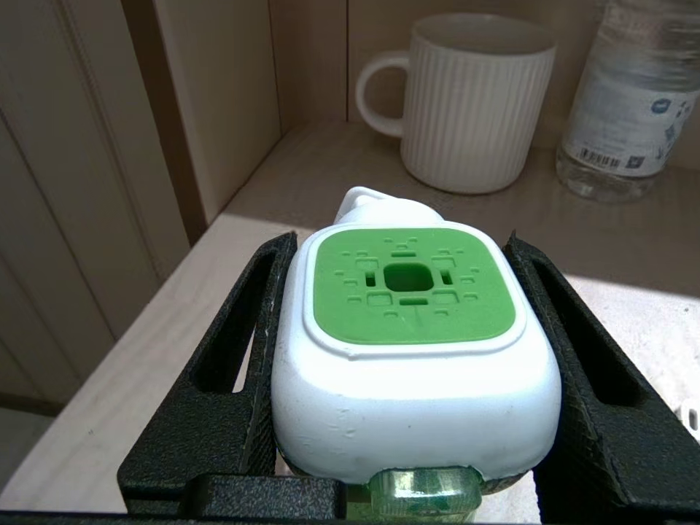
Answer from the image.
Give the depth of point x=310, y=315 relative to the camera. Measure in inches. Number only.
3.0
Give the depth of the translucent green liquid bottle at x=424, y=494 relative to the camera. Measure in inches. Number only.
2.6
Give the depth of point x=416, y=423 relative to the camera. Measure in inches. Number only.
2.6
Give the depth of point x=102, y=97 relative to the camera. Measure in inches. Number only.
18.1
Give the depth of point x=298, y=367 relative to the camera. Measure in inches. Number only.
2.8
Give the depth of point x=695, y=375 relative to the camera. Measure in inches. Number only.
8.4
